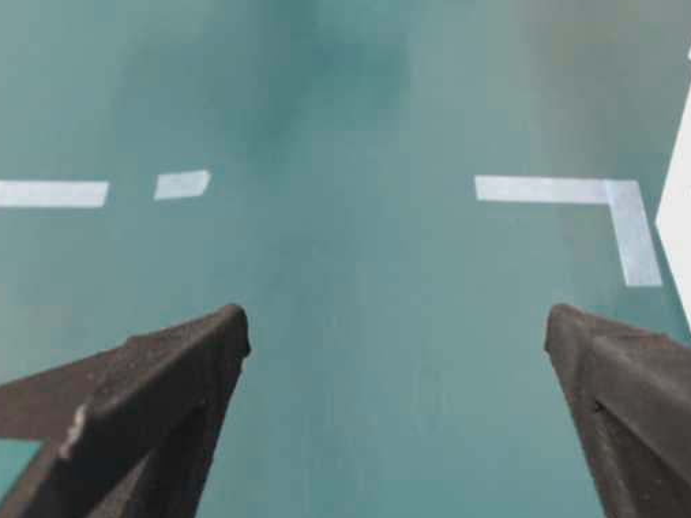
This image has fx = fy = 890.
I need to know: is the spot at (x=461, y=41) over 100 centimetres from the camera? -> no
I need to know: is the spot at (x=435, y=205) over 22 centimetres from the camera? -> yes
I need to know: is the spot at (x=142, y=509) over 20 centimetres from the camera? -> no
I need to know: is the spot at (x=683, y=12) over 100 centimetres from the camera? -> no
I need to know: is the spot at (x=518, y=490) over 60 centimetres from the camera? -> no
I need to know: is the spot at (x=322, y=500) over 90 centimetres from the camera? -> no
